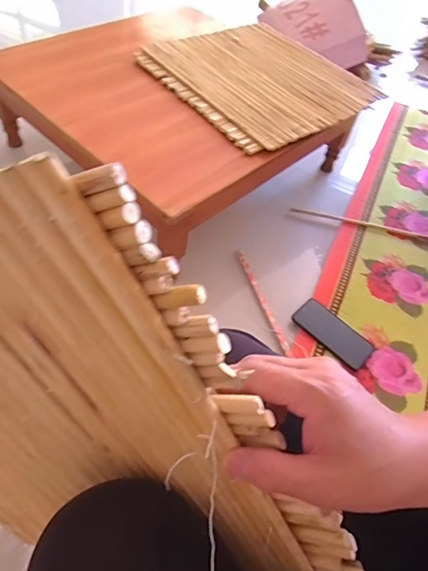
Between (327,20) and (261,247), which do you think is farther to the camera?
(327,20)

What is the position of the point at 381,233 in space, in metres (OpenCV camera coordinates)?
(0.423, -0.133, 1.097)

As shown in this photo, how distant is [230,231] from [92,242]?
93.0 cm

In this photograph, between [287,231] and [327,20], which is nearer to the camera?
[287,231]

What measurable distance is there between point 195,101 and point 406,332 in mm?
675

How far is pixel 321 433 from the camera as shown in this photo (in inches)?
9.50

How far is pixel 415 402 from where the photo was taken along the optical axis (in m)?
0.846

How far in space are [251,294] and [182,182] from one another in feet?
0.956

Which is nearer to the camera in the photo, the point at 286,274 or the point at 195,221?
the point at 195,221

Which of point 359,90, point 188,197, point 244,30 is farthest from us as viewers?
point 244,30

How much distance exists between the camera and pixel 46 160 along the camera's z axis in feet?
0.542

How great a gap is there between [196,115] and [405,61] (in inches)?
48.78

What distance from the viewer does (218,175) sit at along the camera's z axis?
0.813 m

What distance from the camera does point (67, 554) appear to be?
0.905 ft

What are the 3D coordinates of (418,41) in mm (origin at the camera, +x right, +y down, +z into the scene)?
(851, -1016, 1755)

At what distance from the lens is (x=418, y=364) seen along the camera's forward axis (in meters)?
0.883

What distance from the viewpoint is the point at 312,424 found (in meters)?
0.243

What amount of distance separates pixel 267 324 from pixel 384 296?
282mm

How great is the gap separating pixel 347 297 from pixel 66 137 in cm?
68.0

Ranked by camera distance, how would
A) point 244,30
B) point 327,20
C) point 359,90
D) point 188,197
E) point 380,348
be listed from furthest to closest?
point 327,20, point 244,30, point 359,90, point 380,348, point 188,197

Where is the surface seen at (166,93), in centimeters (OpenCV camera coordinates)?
(-10.6, -43.4, 96.2)

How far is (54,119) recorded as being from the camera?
2.777ft

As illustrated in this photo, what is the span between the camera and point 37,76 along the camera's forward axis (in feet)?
3.068
